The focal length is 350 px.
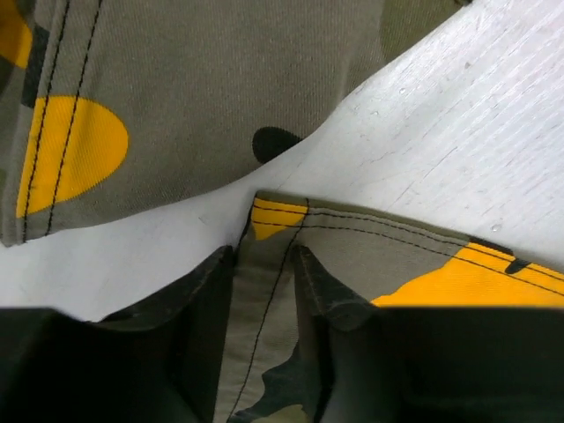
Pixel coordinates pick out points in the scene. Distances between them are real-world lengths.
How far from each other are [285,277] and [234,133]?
2.79 inches

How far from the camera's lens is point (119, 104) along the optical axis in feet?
0.365

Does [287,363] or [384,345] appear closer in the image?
[384,345]

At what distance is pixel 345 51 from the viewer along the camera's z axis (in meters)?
0.105

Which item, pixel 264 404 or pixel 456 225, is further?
pixel 264 404

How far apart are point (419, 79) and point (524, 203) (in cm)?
7.3

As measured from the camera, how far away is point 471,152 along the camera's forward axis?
0.130m

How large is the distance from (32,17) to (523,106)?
15.9cm

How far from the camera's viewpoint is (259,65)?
10.8 cm

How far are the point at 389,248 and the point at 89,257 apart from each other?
0.129 metres

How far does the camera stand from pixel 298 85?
11.1 cm

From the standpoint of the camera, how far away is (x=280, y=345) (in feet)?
0.592

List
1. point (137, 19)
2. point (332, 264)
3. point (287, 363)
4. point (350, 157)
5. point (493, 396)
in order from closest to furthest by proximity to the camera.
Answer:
point (493, 396) < point (137, 19) < point (350, 157) < point (332, 264) < point (287, 363)

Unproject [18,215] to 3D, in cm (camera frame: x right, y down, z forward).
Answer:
(-9.6, 0.0, 12.7)

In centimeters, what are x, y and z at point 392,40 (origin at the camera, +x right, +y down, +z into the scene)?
(3.6, -5.4, 10.6)

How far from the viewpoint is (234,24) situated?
0.330 feet

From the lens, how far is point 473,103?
12.0 cm

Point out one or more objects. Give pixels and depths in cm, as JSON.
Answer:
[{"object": "seamed hem", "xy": [264, 300], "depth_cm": 16.5}]
